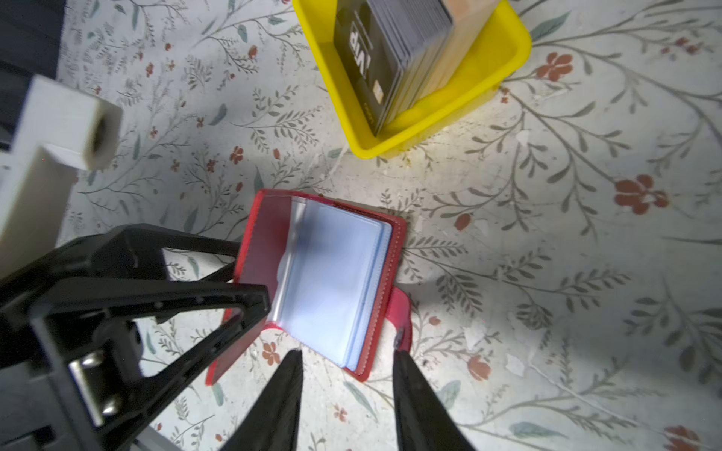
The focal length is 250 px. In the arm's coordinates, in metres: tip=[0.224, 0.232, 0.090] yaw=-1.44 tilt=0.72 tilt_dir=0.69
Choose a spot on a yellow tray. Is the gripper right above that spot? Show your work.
Yellow tray: at (448, 114)
Spot straight below the gripper: (399, 322)
Error right in the picture ~ 0.036 m
Error up in the picture ~ 0.105 m
Picture right, in the arm's axes = (cos(yaw), sin(yaw)) = (cos(-1.44), sin(-1.44)) = (0.130, -0.991)
Picture up, in the arm's axes = (-sin(yaw), cos(yaw)) = (0.991, 0.130)
Move = error right * picture right + error up * picture up = 0.036 * (0.130, -0.991) + 0.105 * (0.991, 0.130) = (0.109, -0.022) m
Target = tip + move = (0.224, 0.232) + (0.109, -0.022) = (0.333, 0.210) m
Distance to move = sqrt(0.109**2 + (-0.022)**2) = 0.111 m
Lined up (within 0.02 m)? 0.111 >= 0.02, so no
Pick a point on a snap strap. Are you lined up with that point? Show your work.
Snap strap: at (402, 320)
Spot straight below the gripper: (399, 322)
Error right in the picture ~ 0.002 m
Error up in the picture ~ 0.002 m
Picture right, in the arm's axes = (cos(yaw), sin(yaw)) = (cos(-1.44), sin(-1.44)) = (0.130, -0.991)
Picture up, in the arm's axes = (-sin(yaw), cos(yaw)) = (0.991, 0.130)
Move = error right * picture right + error up * picture up = 0.002 * (0.130, -0.991) + 0.002 * (0.991, 0.130) = (0.002, -0.002) m
Target = tip + move = (0.224, 0.232) + (0.002, -0.002) = (0.226, 0.230) m
Distance to move = sqrt(0.002**2 + (-0.002)**2) = 0.003 m
Lined up (within 0.02 m)? 0.003 < 0.02, so yes
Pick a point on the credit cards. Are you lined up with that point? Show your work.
Credit cards: at (391, 51)
Spot straight below the gripper: (399, 322)
Error right in the picture ~ 0.010 m (as if seen from straight overhead; perspective puts the point's pixel left of the landing spot)
Error up in the picture ~ 0.137 m
Picture right, in the arm's axes = (cos(yaw), sin(yaw)) = (cos(-1.44), sin(-1.44)) = (0.130, -0.991)
Picture up, in the arm's axes = (-sin(yaw), cos(yaw)) = (0.991, 0.130)
Move = error right * picture right + error up * picture up = 0.010 * (0.130, -0.991) + 0.137 * (0.991, 0.130) = (0.137, 0.008) m
Target = tip + move = (0.224, 0.232) + (0.137, 0.008) = (0.361, 0.240) m
Distance to move = sqrt(0.137**2 + 0.008**2) = 0.137 m
Lined up (within 0.02 m)? 0.137 >= 0.02, so no
